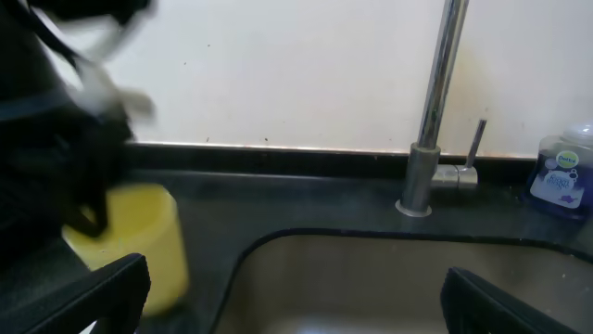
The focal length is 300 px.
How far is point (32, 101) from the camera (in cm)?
17.2
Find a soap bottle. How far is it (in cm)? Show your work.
Pixel: (559, 191)
Edge pixels: (558, 135), (558, 214)
Apparent span = 214 - 135 = 79 px
Physical span ≈ 11.2 cm
Depth = focal length × physical span / apparent span = 300 × 11.2 / 79 = 42.5 cm
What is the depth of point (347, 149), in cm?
50.3
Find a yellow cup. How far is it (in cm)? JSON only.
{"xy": [146, 209], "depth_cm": 26.3}
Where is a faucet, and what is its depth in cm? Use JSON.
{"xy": [429, 174], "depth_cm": 40.0}
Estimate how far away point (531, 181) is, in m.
0.458
